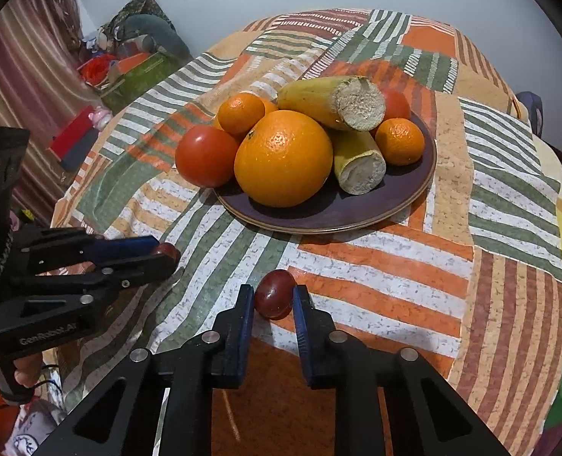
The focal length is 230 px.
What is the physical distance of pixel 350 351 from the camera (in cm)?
6.8

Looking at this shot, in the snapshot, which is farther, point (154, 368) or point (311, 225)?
point (311, 225)

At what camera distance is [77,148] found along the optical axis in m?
0.641

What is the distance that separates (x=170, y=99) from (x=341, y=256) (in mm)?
379

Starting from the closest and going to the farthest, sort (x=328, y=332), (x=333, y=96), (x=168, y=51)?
(x=328, y=332) → (x=333, y=96) → (x=168, y=51)

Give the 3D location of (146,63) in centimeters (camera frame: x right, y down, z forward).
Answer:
(-81.5, -103.7, 100.5)

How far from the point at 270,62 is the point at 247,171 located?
0.341 m

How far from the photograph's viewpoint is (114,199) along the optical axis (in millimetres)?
215

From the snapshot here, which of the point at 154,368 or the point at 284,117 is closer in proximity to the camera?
the point at 154,368

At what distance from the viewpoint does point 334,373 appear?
6.5cm

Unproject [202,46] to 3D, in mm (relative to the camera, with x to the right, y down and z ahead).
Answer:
(-490, -1187, 1122)

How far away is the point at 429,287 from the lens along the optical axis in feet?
0.366

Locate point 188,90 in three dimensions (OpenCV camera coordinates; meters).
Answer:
(-0.160, -0.246, 0.340)

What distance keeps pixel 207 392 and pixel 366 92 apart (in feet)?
0.508

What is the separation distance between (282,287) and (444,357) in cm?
10.1

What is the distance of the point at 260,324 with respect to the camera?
122 mm

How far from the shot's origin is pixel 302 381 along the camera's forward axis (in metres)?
0.097

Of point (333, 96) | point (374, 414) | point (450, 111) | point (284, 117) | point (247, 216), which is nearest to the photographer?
point (374, 414)

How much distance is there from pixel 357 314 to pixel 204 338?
3.08 inches

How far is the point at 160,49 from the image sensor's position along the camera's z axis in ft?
3.364

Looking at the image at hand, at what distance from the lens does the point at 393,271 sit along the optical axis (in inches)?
4.78

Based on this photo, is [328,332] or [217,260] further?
[217,260]

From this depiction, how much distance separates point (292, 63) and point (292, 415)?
372 mm
